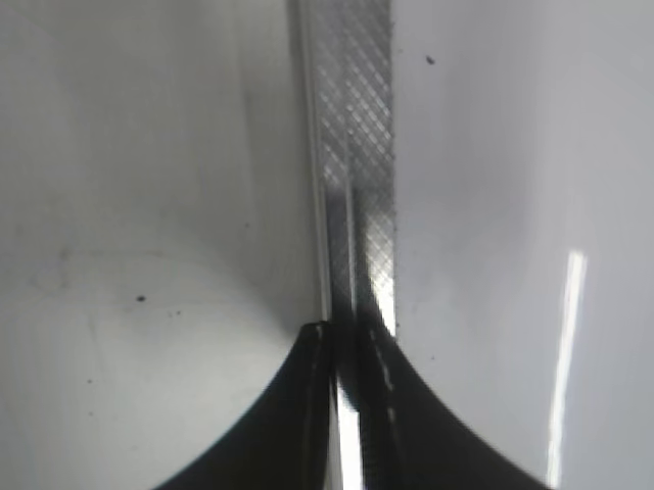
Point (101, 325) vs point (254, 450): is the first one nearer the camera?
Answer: no
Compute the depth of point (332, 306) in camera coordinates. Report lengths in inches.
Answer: Somewhere near 4.5 inches.
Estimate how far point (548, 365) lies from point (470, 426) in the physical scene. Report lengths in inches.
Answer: approx 1.0 inches
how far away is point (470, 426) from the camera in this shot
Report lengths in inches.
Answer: It's 5.4 inches away.
